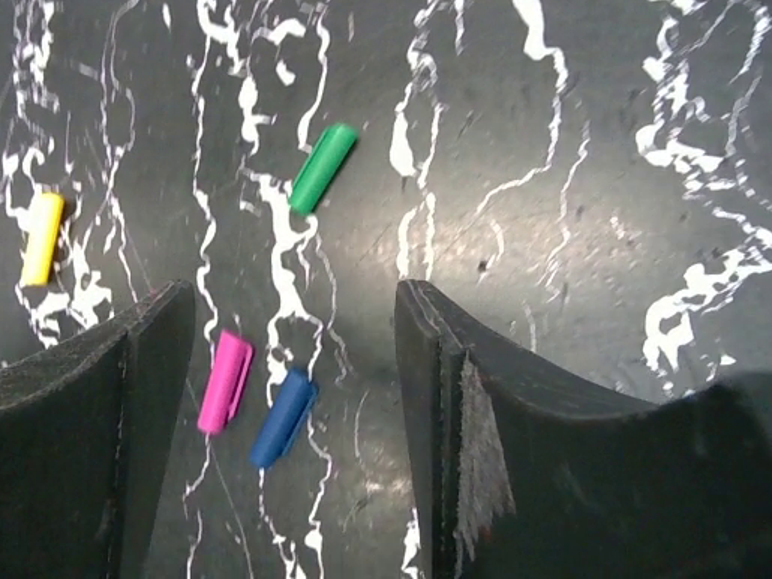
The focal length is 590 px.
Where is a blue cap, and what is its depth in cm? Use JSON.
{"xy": [288, 413], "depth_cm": 23.8}
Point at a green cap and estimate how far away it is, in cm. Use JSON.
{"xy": [339, 137], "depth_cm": 24.7}
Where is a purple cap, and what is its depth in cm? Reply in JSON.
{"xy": [231, 360], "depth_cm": 24.7}
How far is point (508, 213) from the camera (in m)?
0.240
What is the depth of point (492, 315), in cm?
23.6
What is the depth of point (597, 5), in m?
0.242
